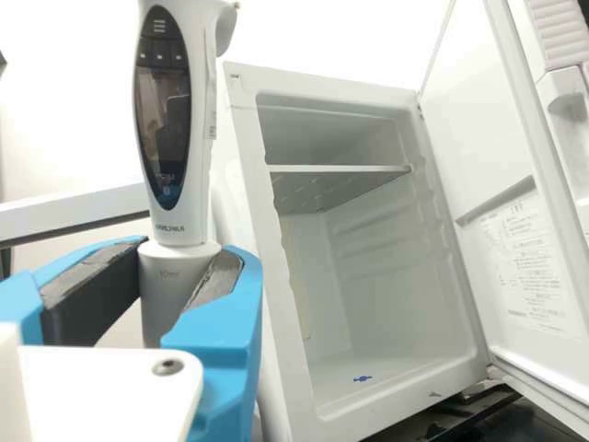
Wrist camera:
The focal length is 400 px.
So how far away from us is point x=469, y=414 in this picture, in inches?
about 19in
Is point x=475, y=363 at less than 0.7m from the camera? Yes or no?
yes
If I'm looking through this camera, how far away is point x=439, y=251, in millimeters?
about 580mm
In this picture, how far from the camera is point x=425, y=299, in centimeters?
about 61cm
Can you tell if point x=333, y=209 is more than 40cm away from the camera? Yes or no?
yes
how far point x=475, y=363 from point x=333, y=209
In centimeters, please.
about 36cm
